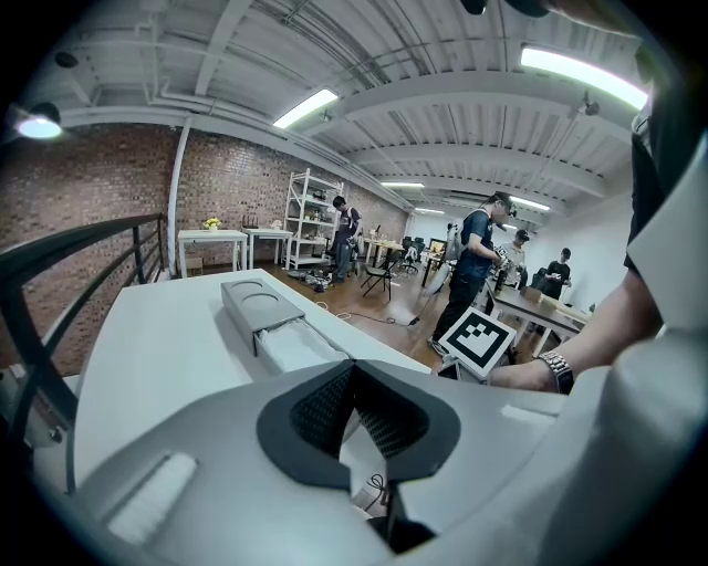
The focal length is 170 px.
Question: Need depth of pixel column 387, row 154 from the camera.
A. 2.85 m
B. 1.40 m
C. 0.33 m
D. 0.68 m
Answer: A

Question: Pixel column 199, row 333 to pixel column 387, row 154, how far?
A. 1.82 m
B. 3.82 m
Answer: B

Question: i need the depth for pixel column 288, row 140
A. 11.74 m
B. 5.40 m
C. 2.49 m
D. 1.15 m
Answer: C

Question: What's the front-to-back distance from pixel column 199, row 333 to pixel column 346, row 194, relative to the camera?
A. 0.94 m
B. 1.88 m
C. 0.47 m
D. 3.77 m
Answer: D

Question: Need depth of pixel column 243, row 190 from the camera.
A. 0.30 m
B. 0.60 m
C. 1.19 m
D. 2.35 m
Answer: D

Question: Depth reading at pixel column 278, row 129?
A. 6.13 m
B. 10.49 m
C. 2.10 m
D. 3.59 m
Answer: C

